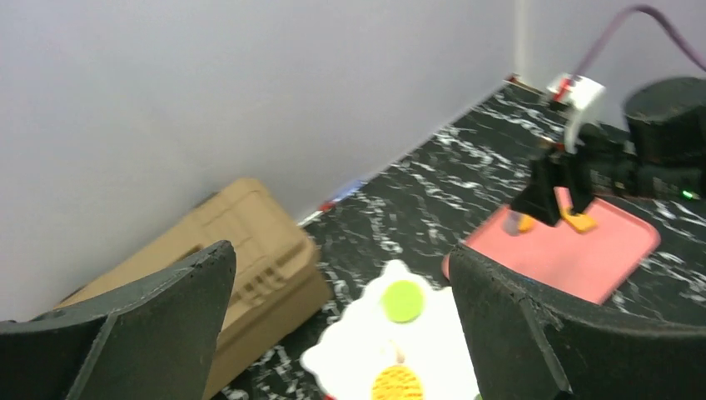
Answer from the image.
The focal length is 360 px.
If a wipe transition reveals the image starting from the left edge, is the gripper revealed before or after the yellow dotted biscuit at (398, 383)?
before
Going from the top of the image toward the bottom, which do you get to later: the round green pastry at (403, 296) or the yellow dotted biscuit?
the yellow dotted biscuit
